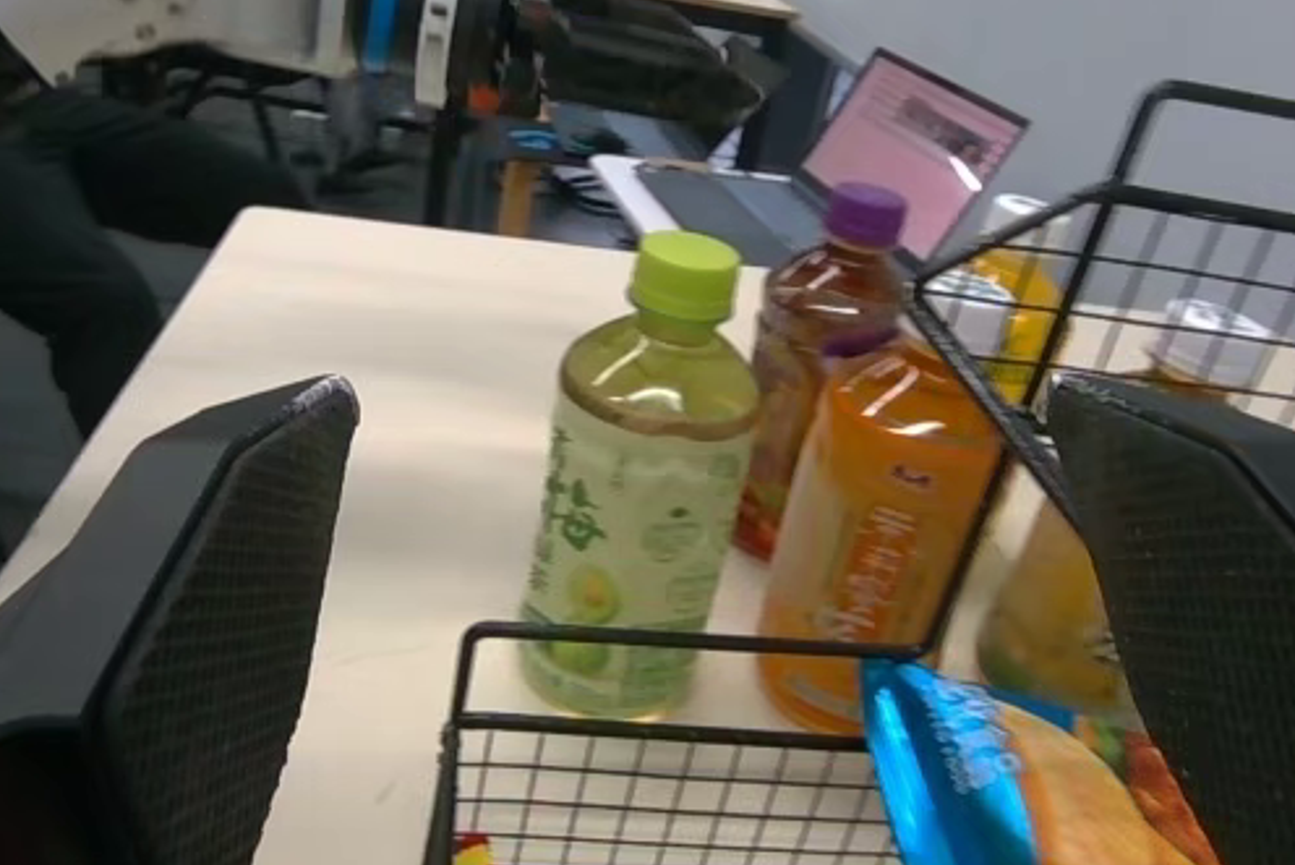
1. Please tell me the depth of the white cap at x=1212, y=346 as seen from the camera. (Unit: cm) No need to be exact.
Around 31 cm.
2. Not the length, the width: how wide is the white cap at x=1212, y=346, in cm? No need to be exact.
Around 3 cm.
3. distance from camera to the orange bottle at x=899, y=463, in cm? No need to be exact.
Around 31 cm.
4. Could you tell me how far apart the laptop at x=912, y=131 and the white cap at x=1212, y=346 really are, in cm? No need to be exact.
Around 96 cm.
